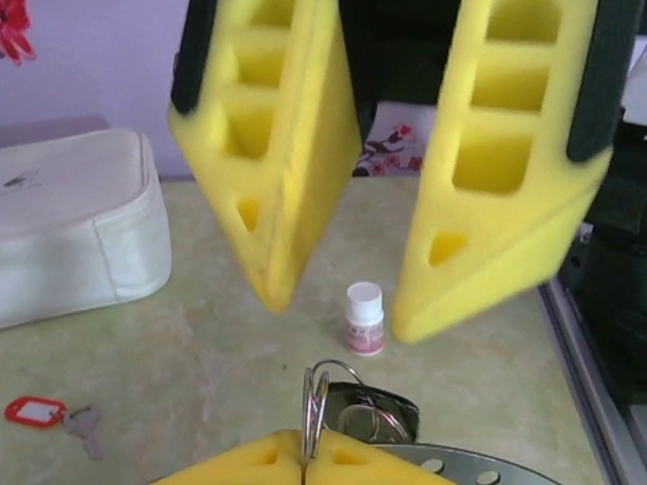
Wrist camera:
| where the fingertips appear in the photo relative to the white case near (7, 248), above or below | Below |
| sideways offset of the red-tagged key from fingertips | Left 0.18 meters |
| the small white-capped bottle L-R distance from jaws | Right 0.04 meters |
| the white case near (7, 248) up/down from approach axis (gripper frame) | Down 0.14 meters |
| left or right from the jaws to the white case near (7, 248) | Left |
